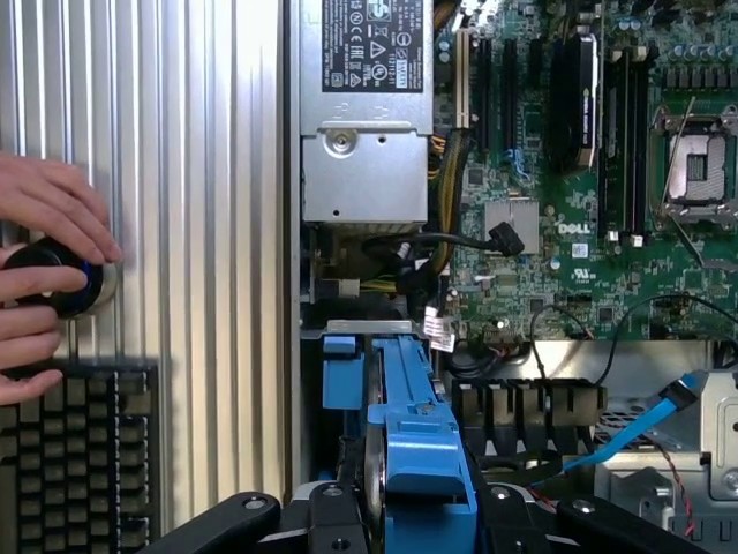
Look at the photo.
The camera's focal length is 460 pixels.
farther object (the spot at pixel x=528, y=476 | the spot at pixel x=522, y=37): the spot at pixel x=522, y=37
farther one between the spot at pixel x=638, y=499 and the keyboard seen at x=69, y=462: the keyboard seen at x=69, y=462
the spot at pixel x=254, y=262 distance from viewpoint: 0.40 m
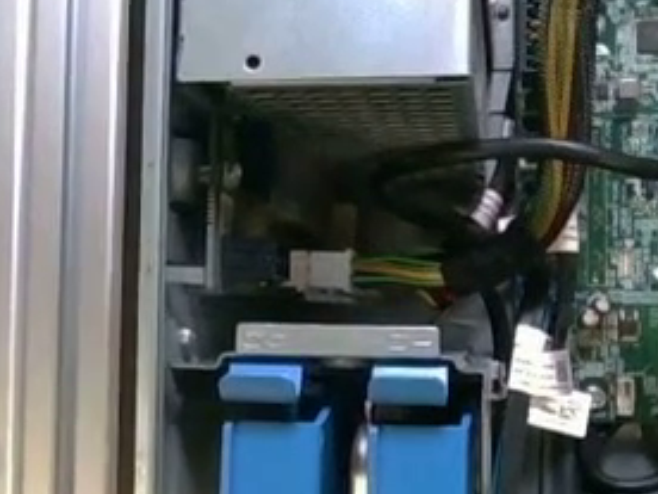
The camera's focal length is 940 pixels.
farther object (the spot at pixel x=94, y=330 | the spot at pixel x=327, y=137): the spot at pixel x=94, y=330
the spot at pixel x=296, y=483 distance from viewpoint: 0.20 m
